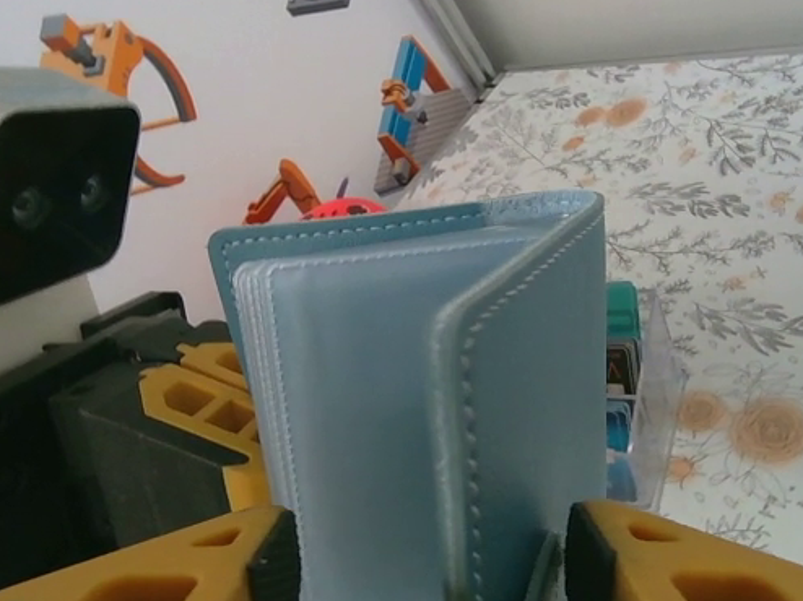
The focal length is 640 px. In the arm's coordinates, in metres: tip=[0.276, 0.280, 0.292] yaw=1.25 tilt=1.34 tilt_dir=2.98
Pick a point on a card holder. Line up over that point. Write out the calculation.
Card holder: at (457, 449)
Where the gripper would land: below the picture
Error right in the picture ~ 0.017 m
Error up in the picture ~ -0.004 m
Picture right, in the arm's axes = (cos(yaw), sin(yaw)) = (cos(1.25), sin(1.25)) = (0.315, 0.949)
Picture up, in the arm's axes = (-sin(yaw), cos(yaw)) = (-0.949, 0.315)
Move = error right * picture right + error up * picture up = 0.017 * (0.315, 0.949) + (-0.004) * (-0.949, 0.315) = (0.009, 0.015) m
New position = tip + move = (0.276, 0.280) + (0.009, 0.015) = (0.285, 0.295) m
Distance to move = sqrt(0.009**2 + 0.015**2) = 0.017 m
Already lined up (within 0.02 m)? 0.017 < 0.02, so yes
